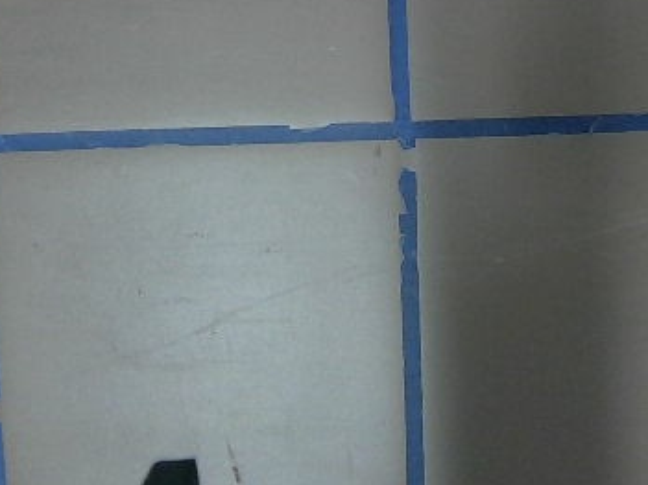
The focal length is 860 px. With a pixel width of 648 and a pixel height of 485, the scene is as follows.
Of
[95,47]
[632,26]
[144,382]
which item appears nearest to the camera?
[632,26]

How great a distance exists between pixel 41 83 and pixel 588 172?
305mm

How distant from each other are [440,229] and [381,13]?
0.123 metres

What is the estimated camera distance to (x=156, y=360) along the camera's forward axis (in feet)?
1.653

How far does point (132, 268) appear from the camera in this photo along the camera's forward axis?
1.624 ft

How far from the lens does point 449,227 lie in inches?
18.61

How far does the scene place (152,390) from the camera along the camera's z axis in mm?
507

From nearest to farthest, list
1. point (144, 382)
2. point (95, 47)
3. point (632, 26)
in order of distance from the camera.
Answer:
1. point (632, 26)
2. point (95, 47)
3. point (144, 382)

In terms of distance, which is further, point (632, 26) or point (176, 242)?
point (176, 242)

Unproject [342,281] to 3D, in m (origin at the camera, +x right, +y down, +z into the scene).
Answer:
(0.011, 0.022, 0.485)

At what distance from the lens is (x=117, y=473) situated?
0.518 m

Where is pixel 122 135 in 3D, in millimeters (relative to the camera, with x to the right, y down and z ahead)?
(-111, -60, 481)

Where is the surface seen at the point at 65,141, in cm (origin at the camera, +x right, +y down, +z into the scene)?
(-14.3, -5.7, 48.5)

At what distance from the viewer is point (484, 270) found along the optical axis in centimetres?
47.5

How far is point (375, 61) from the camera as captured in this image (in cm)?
46.0

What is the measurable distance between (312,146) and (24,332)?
0.645 ft

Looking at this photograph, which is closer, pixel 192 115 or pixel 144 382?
pixel 192 115

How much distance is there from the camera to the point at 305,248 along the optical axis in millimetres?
483

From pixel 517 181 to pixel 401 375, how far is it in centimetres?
12.8

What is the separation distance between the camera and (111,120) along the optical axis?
0.481 meters

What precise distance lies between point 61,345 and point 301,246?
0.490 feet

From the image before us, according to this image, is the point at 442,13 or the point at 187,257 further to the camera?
the point at 187,257

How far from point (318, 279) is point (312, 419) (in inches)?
3.21
